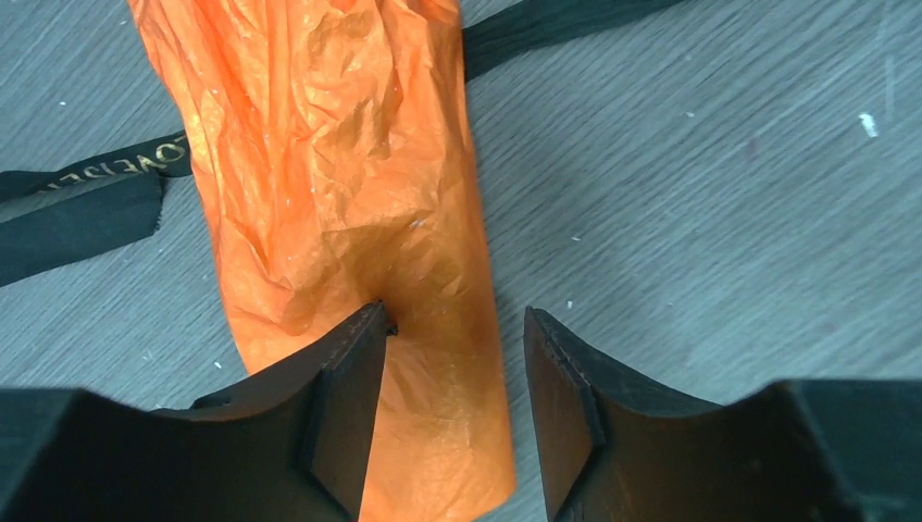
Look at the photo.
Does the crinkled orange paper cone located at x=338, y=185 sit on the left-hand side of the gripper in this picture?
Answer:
Yes.
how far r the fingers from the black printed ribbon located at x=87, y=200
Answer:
164mm.
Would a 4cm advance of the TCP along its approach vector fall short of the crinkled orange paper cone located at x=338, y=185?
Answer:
No.
